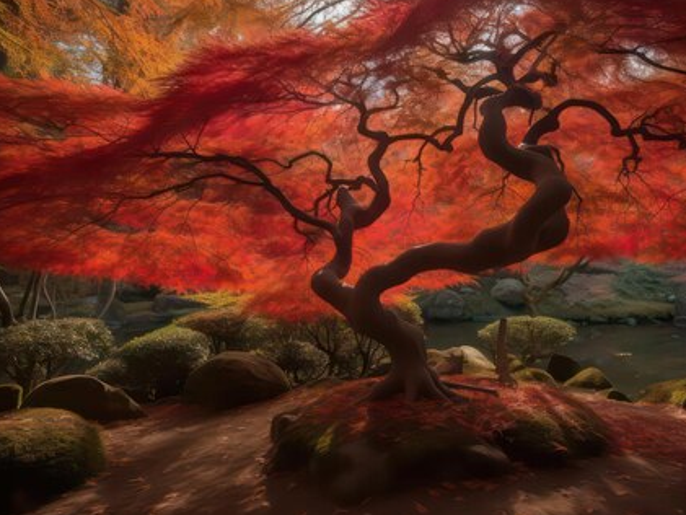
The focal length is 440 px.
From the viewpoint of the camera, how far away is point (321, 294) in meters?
5.28

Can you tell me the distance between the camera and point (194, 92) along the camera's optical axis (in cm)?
421

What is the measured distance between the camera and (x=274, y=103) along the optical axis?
4933 mm

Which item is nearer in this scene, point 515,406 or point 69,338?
point 515,406

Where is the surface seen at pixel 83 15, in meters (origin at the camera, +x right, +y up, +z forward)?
(-3.00, 2.86, 5.55)

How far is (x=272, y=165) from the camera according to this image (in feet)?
20.7

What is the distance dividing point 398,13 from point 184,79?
2.01 metres

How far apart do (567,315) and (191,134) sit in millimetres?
21566

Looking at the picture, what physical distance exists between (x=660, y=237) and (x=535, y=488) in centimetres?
542

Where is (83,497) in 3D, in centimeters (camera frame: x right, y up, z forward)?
(-231, -217, 437)

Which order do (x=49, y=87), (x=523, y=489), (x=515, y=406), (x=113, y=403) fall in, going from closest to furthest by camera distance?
(x=523, y=489) → (x=515, y=406) → (x=49, y=87) → (x=113, y=403)

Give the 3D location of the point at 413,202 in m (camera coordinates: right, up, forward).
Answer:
(1.12, 0.86, 6.77)

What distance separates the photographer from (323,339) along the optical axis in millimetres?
9586

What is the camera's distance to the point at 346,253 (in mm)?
5559

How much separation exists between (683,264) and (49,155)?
92.0ft

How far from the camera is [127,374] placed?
888 cm

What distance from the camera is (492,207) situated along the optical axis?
6950 millimetres

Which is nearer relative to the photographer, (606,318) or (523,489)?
(523,489)

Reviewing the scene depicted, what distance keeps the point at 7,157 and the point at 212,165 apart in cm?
207

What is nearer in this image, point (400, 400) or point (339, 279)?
point (400, 400)

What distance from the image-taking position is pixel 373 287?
15.6 feet

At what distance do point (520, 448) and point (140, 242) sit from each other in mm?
5534

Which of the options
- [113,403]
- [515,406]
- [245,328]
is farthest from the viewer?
[245,328]
